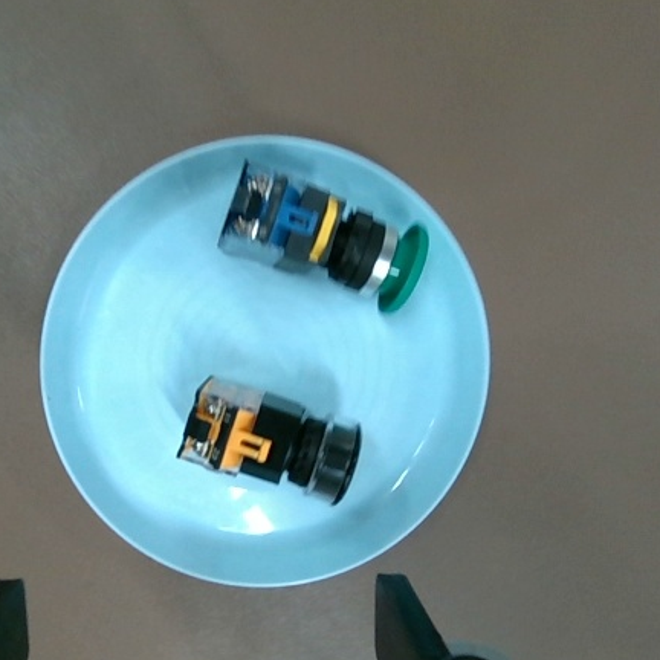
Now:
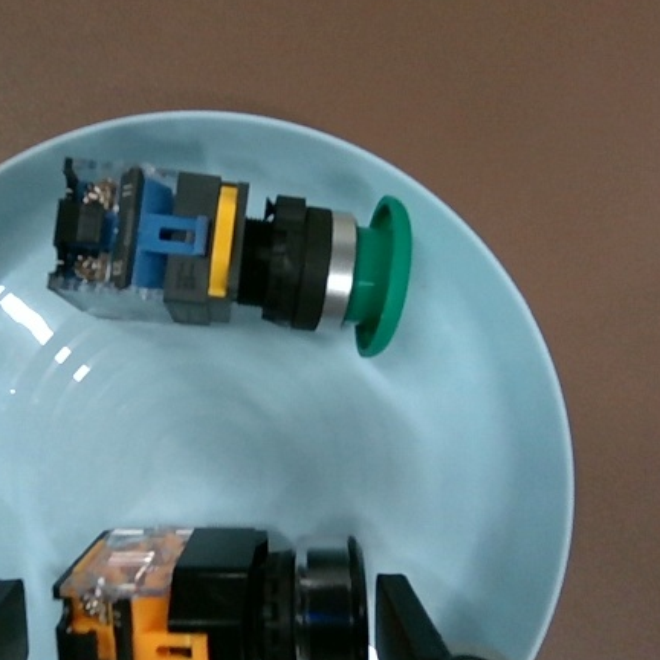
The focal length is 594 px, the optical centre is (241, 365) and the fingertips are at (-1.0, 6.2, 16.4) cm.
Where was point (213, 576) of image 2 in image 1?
[282, 415]
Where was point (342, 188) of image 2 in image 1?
[393, 210]
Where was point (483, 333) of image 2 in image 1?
[453, 318]
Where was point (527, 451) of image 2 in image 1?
[461, 393]
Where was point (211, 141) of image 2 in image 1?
[321, 163]
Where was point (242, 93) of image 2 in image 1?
[343, 132]
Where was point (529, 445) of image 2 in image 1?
[462, 390]
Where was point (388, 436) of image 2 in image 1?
[382, 364]
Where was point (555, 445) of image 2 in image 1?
[477, 393]
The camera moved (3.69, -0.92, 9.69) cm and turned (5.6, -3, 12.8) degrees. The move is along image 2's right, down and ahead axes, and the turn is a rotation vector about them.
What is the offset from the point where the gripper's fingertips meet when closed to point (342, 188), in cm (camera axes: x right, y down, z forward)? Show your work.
Match in image 1: (393, 210)
Lens distortion: small
Without the rotation = (393, 210) rotated by (-5.6, 3, -12.8) degrees = (391, 236)
Disparity in x = 391 - 342 = 49 px
Pixels from centre = 391 - 241 = 150 px
Depth = (focal length * move right - pixels from centre * move ahead) / disparity = (594 * 3.69 - 150 * 9.69) / 49 = (2191.86 - 1453.5) / 49 = 738.36 / 49 = 15.1 cm
Right of the camera = (x - centre x) * depth / focal length = (342 - 241) * 15.1 / 594 = 2.6 cm
Down from the camera = (y - centre y) * depth / focal length = (188 - 365) * 15.1 / 594 = -4.5 cm
Offset = (right, down, depth) - fingertips = (2.6, -4.5, 15.1) - (-1.0, 6.2, 16.4) = (3.6, -10.7, -1.3) cm
If I closed now, would that point be between the fingertips? no
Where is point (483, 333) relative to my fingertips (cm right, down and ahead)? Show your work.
Match in image 1: (453, 318)
Lens distortion: small
Without the rotation = (453, 318) rotated by (-5.6, 3, -12.8) degrees = (477, 325)
Disparity in y = 325 - 333 = -8 px, too small to triangulate
Depth ~ 15.5 cm
Right of the camera = (x - centre x) * depth / focal length = (483 - 241) * 15.5 / 594 = 6.3 cm
Down from the camera = (y - centre y) * depth / focal length = (333 - 365) * 15.5 / 594 = -0.8 cm
Offset = (right, down, depth) - fingertips = (6.3, -0.8, 15.5) - (-1.0, 6.2, 16.4) = (7.3, -7.0, -0.9) cm
If I closed now, would that point be between the fingertips? no
